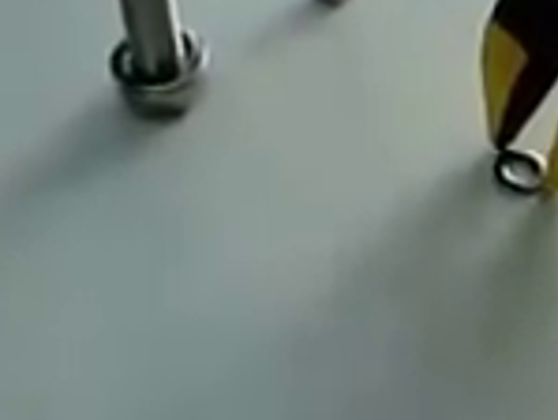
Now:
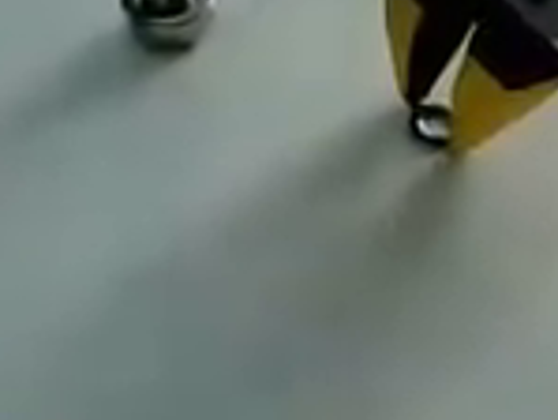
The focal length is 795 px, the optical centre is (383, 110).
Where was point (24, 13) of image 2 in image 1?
[14, 78]
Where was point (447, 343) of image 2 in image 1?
[462, 407]
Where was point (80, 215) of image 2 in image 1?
[84, 291]
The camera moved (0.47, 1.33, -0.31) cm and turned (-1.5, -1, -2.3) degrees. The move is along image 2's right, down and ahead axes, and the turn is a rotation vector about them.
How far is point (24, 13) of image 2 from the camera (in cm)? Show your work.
In image 1: (14, 78)
Lens distortion: too large to triangulate
Estimated depth ≈ 30.1 cm
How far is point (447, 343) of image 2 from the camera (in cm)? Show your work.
In image 1: (462, 407)
Lens distortion: too large to triangulate
Estimated depth ≈ 21.8 cm
